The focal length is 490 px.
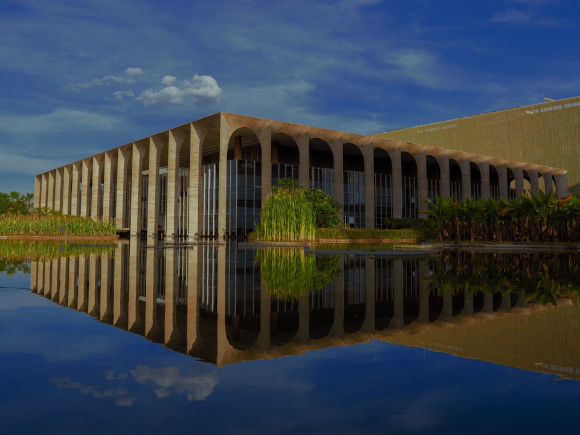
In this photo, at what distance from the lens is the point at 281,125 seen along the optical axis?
3788 cm

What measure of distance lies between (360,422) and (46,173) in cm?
7345

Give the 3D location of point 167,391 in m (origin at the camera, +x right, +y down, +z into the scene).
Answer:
(-0.63, 0.89, 2.50)

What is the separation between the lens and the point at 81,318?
4.68m

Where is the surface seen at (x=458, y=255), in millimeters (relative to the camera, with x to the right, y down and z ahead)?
(5641, 1270, 16901)

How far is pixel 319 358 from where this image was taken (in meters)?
3.28

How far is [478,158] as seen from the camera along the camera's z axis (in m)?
55.2

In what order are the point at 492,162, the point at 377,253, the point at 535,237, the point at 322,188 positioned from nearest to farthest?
the point at 377,253
the point at 535,237
the point at 322,188
the point at 492,162

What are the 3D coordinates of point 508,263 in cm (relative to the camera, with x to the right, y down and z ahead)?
(547, 116, 1267)

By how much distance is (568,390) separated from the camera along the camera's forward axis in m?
2.65

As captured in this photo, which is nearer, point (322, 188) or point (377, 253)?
point (377, 253)

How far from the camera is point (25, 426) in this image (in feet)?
6.58

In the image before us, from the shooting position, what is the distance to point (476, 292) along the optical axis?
675cm

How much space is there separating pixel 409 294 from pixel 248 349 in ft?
11.9

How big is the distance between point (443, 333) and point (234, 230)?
36855 mm

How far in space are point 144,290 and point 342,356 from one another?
164 inches

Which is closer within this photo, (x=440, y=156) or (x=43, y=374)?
(x=43, y=374)

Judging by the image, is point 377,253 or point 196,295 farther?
point 377,253

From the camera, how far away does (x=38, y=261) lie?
38.6ft

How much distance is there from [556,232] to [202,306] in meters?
20.9

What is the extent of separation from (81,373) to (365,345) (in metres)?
1.97

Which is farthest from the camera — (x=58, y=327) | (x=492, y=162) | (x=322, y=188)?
(x=492, y=162)

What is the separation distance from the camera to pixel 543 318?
4.84 metres
